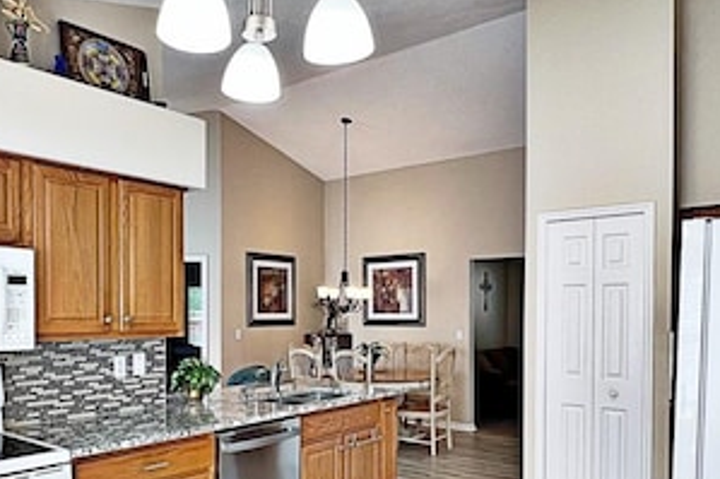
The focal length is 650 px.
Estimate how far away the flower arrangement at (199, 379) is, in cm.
374.0
